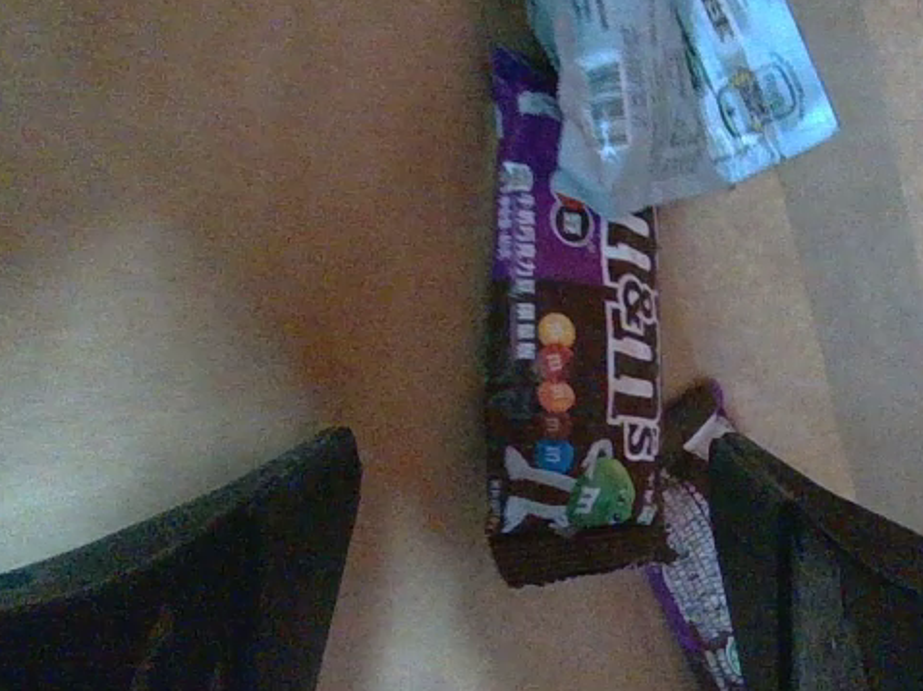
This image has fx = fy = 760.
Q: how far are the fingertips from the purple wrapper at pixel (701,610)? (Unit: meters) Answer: 0.101m
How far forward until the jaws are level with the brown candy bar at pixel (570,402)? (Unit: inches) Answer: 0.9in
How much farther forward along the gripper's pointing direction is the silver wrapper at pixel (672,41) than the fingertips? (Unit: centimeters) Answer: 10.2cm
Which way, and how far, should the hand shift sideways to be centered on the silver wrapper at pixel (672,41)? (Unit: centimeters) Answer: 3.1cm right
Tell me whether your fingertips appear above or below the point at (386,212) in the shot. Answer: below
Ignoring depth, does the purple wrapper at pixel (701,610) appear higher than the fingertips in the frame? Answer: no
